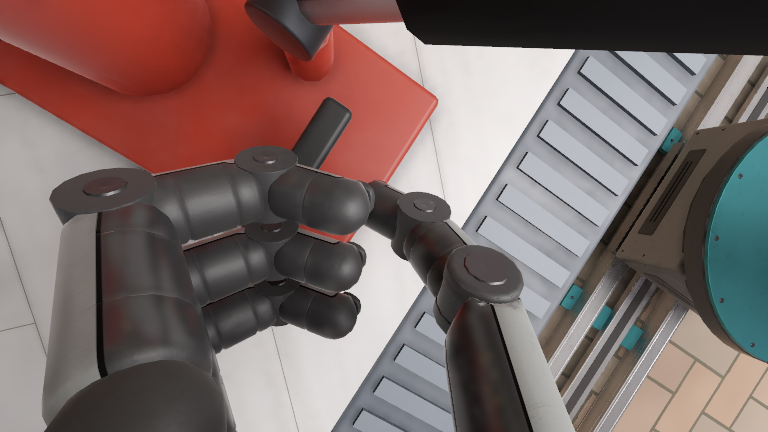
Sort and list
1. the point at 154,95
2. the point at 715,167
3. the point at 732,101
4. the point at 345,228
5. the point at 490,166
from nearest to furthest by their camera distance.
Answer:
the point at 345,228 → the point at 154,95 → the point at 490,166 → the point at 715,167 → the point at 732,101

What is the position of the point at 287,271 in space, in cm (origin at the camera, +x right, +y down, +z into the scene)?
(-2.9, 1.6, 9.8)

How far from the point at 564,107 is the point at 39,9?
24.0cm

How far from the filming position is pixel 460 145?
0.660 feet

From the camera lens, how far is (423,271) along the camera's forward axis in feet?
0.340

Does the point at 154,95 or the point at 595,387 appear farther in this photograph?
the point at 595,387

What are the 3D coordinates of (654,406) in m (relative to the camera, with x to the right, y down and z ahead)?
(0.687, 0.484, 0.836)

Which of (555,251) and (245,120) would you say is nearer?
(245,120)

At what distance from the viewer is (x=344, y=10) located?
92 millimetres

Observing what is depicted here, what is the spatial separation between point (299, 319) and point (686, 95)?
282 millimetres

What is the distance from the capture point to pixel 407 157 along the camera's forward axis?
7.77 inches

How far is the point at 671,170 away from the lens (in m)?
0.694

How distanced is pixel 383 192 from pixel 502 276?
0.053m

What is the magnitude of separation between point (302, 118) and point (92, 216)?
126mm

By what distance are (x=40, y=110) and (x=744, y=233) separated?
84.8cm

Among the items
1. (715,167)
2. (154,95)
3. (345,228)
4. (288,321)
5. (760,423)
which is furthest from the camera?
(760,423)

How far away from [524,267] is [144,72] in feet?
0.749

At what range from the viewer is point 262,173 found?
0.081 meters

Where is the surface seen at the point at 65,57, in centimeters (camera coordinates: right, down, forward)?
(-11.1, -5.5, 11.5)

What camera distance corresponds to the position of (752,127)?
59.5cm

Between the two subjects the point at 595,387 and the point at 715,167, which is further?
the point at 595,387

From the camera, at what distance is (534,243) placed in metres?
0.215

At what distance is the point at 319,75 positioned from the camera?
16.6cm
